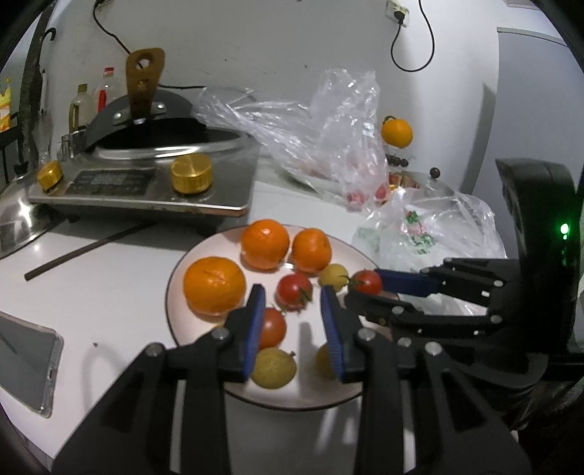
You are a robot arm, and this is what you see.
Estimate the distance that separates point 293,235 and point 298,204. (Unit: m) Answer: ~0.152 m
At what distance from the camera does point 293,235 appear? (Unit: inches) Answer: ~8.9 in
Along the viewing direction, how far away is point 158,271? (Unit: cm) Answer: ~18.5 cm
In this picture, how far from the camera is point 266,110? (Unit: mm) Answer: ~423 mm
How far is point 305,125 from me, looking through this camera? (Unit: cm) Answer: ~35.3 cm
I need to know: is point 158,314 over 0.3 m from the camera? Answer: No
